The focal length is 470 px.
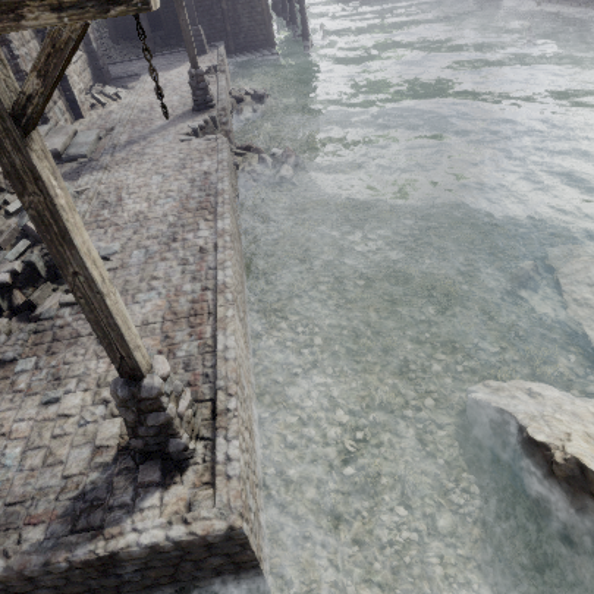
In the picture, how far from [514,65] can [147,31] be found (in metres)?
21.1

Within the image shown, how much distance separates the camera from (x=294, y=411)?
825cm

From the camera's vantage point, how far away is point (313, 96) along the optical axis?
23897 millimetres

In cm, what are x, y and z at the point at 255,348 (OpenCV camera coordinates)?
(-85, 109, 961)

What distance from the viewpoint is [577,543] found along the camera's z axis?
229 inches

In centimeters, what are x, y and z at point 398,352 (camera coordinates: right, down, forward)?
(202, 115, 931)

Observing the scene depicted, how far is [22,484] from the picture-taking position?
5765 mm

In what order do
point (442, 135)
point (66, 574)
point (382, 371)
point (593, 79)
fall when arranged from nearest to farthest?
point (66, 574) → point (382, 371) → point (442, 135) → point (593, 79)

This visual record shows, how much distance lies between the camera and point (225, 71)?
2380 centimetres

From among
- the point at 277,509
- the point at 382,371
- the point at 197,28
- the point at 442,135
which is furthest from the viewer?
the point at 197,28

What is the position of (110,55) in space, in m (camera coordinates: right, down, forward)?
(-11.38, -14.61, 30.07)

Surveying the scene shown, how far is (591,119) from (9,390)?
20312 mm

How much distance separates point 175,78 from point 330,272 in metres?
15.3

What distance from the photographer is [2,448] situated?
248 inches

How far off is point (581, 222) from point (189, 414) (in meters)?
11.7

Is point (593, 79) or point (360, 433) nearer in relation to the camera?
point (360, 433)

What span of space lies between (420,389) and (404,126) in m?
14.0

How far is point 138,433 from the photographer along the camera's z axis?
552 cm

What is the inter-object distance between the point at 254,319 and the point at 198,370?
3.49 meters

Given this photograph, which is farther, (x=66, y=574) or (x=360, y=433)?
(x=360, y=433)

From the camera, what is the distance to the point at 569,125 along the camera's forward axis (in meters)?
17.8

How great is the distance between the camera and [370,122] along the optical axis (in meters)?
20.3

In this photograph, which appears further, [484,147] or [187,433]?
[484,147]
